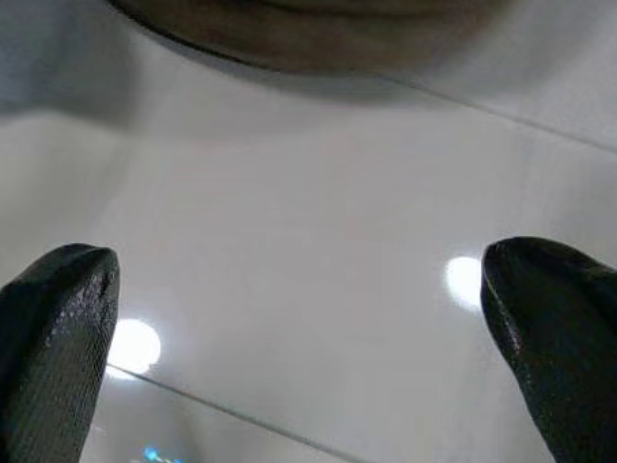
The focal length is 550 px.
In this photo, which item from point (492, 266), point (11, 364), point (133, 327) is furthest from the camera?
point (133, 327)

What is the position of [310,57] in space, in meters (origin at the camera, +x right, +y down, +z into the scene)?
(0.003, -0.256, 0.807)

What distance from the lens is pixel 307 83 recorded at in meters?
0.88

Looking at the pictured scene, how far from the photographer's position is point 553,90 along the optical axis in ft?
3.04

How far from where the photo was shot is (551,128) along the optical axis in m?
0.90

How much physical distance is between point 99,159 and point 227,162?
19.1 cm

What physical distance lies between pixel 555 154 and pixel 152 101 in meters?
0.63

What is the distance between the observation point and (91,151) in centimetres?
80.1

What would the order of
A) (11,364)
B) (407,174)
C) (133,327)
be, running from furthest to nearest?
(407,174)
(133,327)
(11,364)

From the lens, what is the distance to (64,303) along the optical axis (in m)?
0.07

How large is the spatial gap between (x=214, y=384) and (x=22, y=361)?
642 mm

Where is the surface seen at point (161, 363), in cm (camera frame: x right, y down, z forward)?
(-18.3, 16.4, 67.8)

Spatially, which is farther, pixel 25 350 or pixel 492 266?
pixel 492 266

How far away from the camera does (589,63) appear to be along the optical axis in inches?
37.61

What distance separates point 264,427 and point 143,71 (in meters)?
0.56

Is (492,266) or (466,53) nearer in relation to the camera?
(492,266)

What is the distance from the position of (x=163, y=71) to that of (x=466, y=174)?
496mm

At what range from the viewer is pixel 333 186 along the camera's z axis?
0.82 meters

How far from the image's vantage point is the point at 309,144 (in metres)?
0.84

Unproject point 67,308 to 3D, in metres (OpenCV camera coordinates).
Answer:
(-0.034, 0.011, 0.074)

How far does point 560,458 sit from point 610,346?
0.080ft

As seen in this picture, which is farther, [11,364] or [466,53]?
[466,53]

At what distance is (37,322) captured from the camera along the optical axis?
67 millimetres
